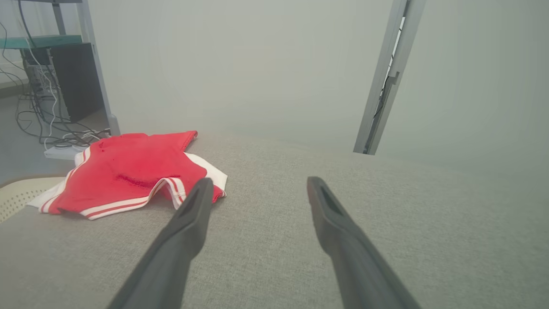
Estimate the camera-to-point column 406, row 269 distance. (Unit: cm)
23.4 centimeters
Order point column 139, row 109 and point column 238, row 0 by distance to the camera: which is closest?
point column 238, row 0
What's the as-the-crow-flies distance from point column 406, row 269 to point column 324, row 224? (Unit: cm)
20.8 centimeters
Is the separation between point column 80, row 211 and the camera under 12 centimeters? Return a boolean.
false
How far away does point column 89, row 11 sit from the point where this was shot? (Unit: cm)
71.7 centimeters
